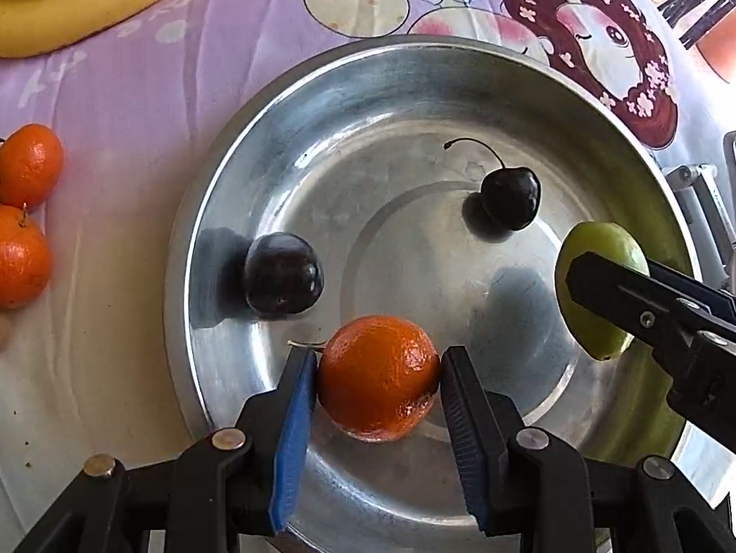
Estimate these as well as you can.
Always grabbing the leftmost remaining item in view, which of the dark cherry located at <280, 268> or the green fruit located at <605, 239> gets picked second? The green fruit
If you stood behind the lens, would the dark cherry located at <280, 268> be on your right compared to the green fruit located at <605, 239>? No
